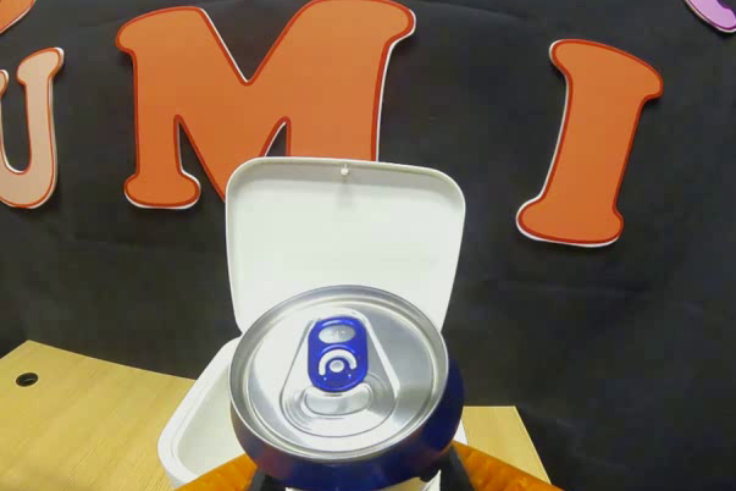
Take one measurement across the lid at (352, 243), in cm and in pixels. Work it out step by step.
Actual size ≈ 19.1 cm
Opposite edges: (227, 243), (459, 243)
Apparent size = 459 − 227 = 232 px
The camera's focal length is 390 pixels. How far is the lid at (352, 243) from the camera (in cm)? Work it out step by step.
Distance from the camera = focal length × actual size ÷ apparent size = 390 × 19.1 ÷ 232 = 32.1 cm
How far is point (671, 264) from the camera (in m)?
0.439
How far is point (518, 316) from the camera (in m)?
0.525
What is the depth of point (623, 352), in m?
0.518
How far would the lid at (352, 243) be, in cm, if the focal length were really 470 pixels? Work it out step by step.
Distance from the camera = focal length × actual size ÷ apparent size = 470 × 19.1 ÷ 232 = 38.7 cm
